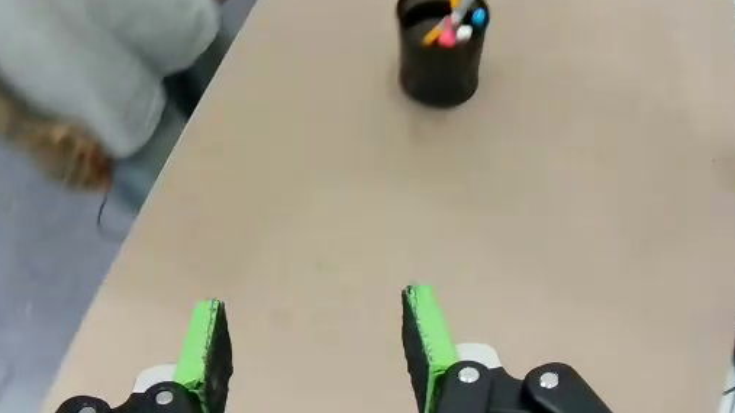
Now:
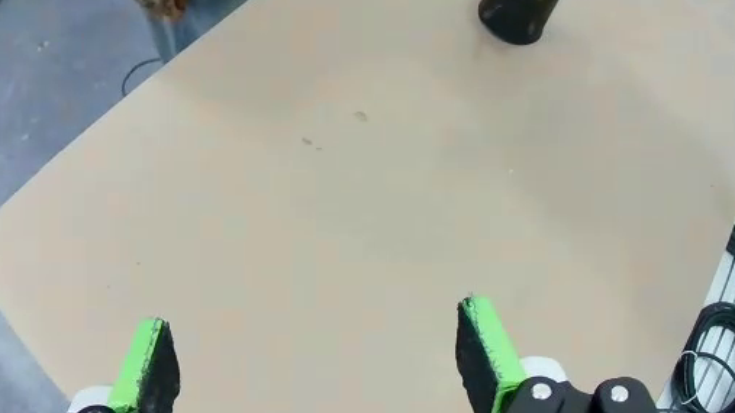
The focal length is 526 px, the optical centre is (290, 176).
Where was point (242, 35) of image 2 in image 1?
[168, 216]
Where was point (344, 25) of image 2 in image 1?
[265, 163]
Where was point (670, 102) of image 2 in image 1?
[638, 85]
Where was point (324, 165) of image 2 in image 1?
[298, 334]
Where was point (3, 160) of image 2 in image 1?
[18, 335]
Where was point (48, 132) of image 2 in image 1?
[48, 294]
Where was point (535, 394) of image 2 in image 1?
on the gripper
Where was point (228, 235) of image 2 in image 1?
out of view
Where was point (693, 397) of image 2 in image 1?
out of view
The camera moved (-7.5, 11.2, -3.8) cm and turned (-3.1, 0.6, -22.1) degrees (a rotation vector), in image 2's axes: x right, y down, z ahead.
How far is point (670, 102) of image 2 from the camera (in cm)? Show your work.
Match in image 1: (638, 85)
Lens distortion: too large to triangulate
Depth by eye ≈ 50.7 cm
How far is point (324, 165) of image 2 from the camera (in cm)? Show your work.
Match in image 1: (298, 334)
Lens distortion: small
Without the rotation = (298, 334) rotated by (3.1, -0.6, 22.1) degrees = (239, 295)
Parallax in y = 295 − 165 = 130 px
Pixels from centre = 295 − 176 = 119 px
Depth = (focal length × move down − pixels from centre × move ahead) / parallax = (526 × 11.2 − 119 × (-3.8)) / 130 = (5891.2 − (-452.2)) / 130 = 6343.4 / 130 = 48.8 cm
